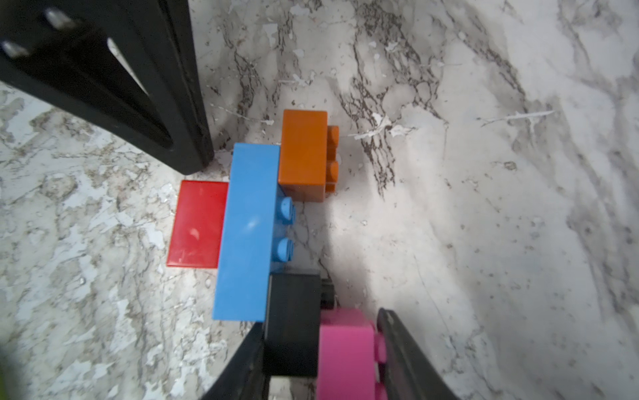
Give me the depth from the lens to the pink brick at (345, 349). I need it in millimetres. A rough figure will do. Its depth is about 74 millimeters.
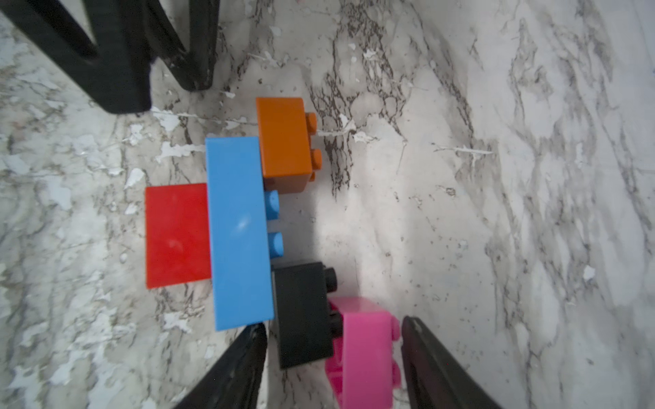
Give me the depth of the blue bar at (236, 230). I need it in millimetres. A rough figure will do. Its depth is about 80 millimeters.
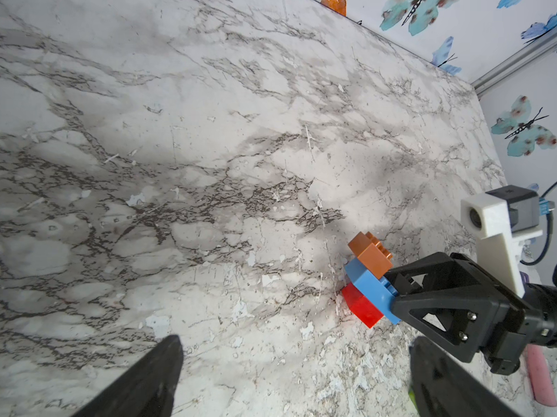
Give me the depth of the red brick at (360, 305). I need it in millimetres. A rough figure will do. Its depth is about 219 millimeters.
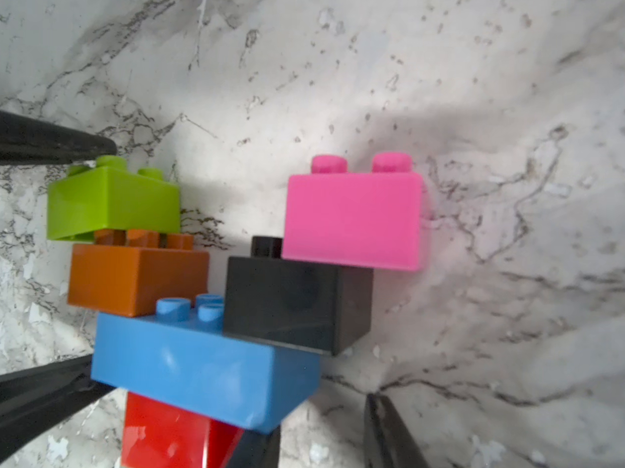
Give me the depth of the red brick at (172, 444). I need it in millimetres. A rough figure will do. Its depth is about 96 millimeters.
